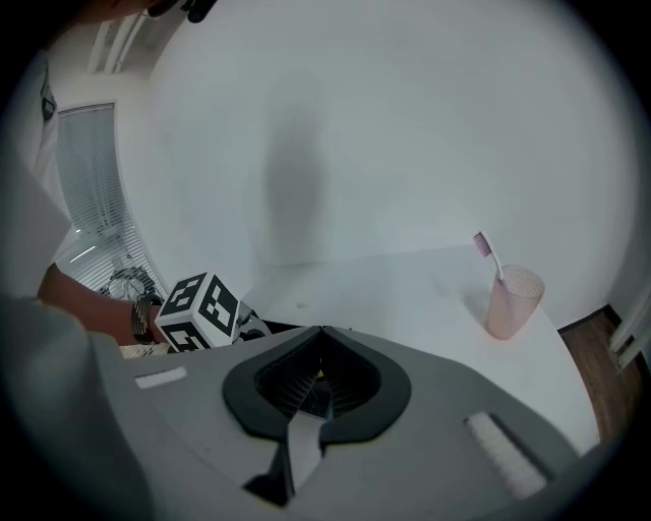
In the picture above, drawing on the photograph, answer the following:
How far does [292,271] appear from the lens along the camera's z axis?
22.49 inches

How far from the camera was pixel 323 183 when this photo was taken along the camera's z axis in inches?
16.76

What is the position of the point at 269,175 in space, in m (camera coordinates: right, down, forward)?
(-0.187, -0.268, 0.450)

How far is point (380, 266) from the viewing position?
17.36 inches

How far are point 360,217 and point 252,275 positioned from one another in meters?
0.546

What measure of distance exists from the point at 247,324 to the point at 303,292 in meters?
0.239

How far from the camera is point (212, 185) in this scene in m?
0.506

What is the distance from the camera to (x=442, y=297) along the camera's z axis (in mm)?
272

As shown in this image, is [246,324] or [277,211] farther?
[277,211]

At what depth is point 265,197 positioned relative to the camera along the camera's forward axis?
49.2cm

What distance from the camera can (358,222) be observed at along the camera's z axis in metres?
0.457

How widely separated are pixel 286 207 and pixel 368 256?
0.324 meters

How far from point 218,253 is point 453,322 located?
0.907m

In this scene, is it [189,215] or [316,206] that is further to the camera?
[189,215]

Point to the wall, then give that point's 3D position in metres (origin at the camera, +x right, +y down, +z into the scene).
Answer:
[356,133], at (0.078, -0.320, 0.331)

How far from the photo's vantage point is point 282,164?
1.389 ft

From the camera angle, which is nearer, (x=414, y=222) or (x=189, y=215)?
(x=414, y=222)

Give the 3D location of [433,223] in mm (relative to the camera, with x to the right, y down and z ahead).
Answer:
(309, -98, 385)
